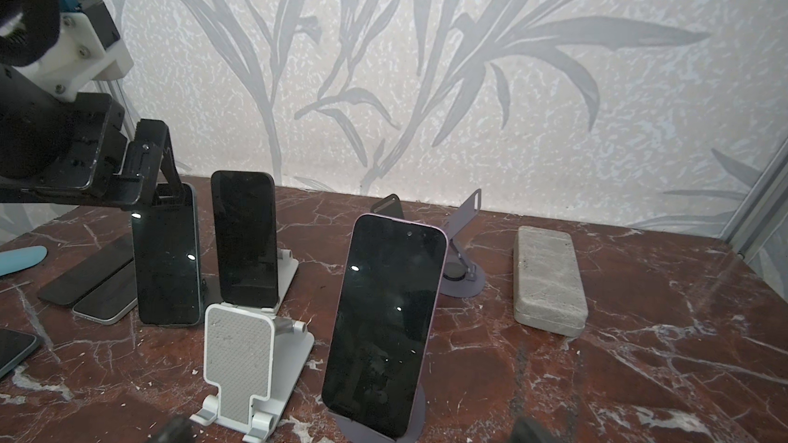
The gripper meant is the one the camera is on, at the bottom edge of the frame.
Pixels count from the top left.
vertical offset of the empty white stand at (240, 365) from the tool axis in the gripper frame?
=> down: 10.7 cm
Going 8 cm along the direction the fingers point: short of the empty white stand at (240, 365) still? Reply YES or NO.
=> YES
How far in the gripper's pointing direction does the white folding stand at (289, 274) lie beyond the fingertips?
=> 31.0 cm
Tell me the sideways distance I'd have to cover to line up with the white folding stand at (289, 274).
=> left: 8.4 cm
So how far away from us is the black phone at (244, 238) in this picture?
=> 35.6 cm
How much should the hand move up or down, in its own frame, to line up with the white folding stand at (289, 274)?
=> down: 13.2 cm
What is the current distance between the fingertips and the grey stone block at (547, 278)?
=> 36.0 cm
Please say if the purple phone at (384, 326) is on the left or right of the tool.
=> right
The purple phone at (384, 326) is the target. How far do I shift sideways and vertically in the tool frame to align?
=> right: 2.4 cm / down: 6.1 cm
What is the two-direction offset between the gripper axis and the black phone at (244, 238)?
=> left: 12.0 cm / down: 6.0 cm
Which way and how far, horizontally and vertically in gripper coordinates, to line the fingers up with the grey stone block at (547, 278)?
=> right: 23.0 cm / down: 10.5 cm
